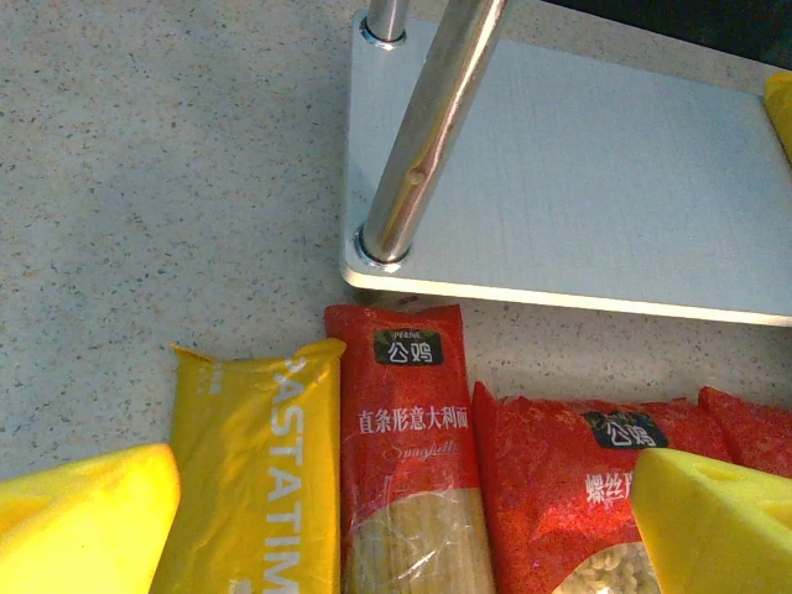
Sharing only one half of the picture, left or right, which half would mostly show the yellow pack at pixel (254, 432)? Left.
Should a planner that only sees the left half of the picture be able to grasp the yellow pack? Yes.
